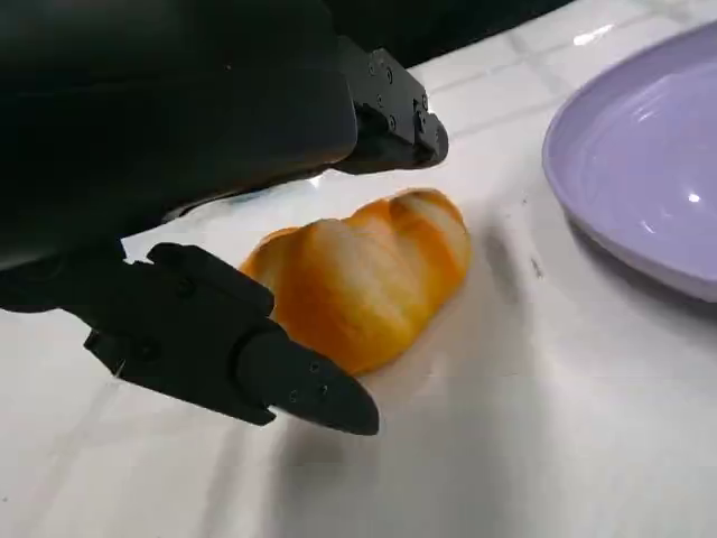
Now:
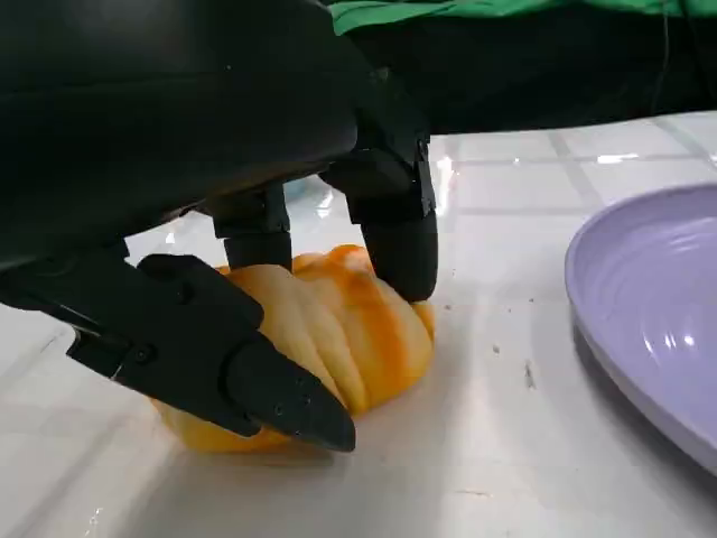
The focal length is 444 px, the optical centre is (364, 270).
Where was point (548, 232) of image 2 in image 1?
[526, 134]
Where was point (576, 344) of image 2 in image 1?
[574, 233]
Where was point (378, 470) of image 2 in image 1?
[431, 377]
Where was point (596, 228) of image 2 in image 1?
[565, 119]
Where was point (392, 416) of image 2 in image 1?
[431, 333]
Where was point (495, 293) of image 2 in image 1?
[491, 205]
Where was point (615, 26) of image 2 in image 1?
out of view
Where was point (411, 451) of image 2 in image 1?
[454, 355]
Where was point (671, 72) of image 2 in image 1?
out of view
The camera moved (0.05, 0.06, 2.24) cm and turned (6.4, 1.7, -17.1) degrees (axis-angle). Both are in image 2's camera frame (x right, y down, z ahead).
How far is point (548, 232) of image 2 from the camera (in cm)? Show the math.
In image 1: (526, 134)
Lens distortion: small
Corrected for the turn = (526, 134) rotated by (-6.4, -1.7, 17.1) degrees = (533, 237)
Shift in x = 533 - 548 = -15 px
Pixels from centre = 533 - 364 = 169 px
Depth = (focal length * move right - pixels from centre * move ahead) / shift = (444 * 0.05 - 169 * 2.24) / (-15) = (22.2 - 378.56) / (-15) = -356.36 / (-15) = 23.8 cm
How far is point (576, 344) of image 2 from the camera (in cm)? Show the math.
In image 1: (574, 233)
Lens distortion: small
Corrected for the turn = (574, 233) rotated by (-6.4, -1.7, 17.1) degrees = (553, 343)
Shift in x = 553 - 576 = -23 px
Pixels from centre = 553 - 364 = 189 px
Depth = (focal length * move right - pixels from centre * move ahead) / shift = (444 * 0.05 - 189 * 2.24) / (-23) = (22.2 - 423.36) / (-23) = -401.16 / (-23) = 17.4 cm
